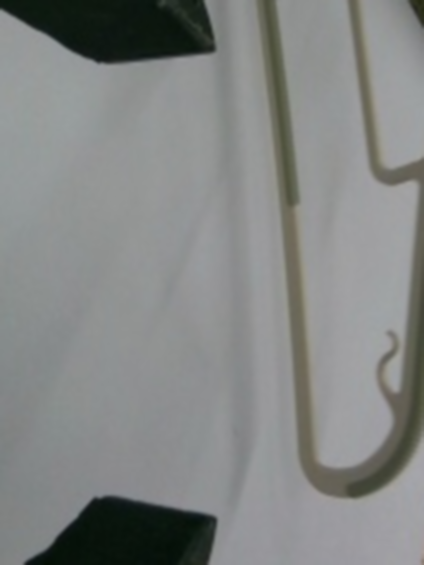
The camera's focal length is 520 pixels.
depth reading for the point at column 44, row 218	20.0 cm.
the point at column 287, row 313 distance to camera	29.8 cm.
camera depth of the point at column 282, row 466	28.6 cm.
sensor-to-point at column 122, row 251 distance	22.4 cm.
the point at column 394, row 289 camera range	38.4 cm.
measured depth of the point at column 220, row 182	26.7 cm.
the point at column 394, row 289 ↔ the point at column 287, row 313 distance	12.7 cm.
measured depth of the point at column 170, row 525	9.4 cm.
